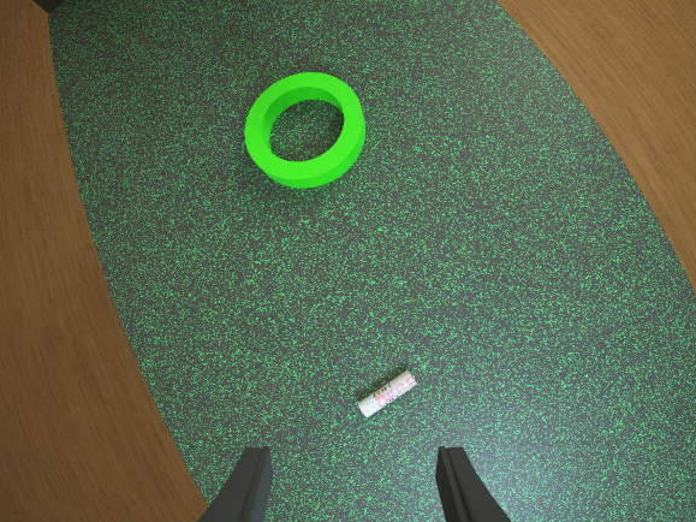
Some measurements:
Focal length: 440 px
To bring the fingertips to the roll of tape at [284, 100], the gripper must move 6.6 cm left, 16.2 cm up and 29.8 cm forward.
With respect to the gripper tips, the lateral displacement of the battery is 2.7 cm right.
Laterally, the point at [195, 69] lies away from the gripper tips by 17.4 cm left.
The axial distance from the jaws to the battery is 19.4 cm.
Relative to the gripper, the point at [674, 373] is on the right.
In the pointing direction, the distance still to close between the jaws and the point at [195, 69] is 34.8 cm.
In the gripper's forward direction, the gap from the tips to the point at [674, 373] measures 17.4 cm.
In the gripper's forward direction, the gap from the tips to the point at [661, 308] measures 19.7 cm.
